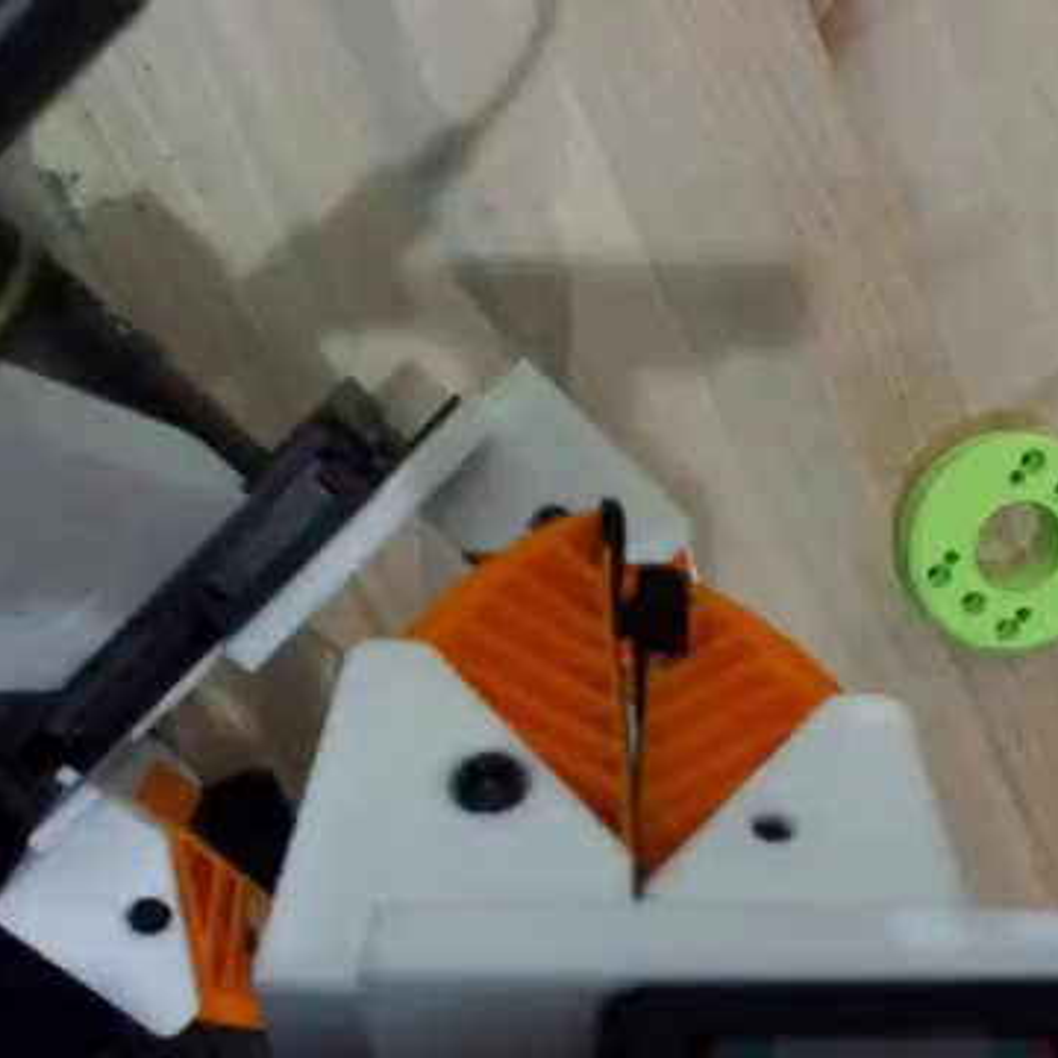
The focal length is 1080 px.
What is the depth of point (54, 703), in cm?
21.8
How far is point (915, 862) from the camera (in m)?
0.13
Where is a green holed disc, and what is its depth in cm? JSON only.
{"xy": [1009, 603], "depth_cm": 42.8}
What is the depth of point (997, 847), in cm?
47.5
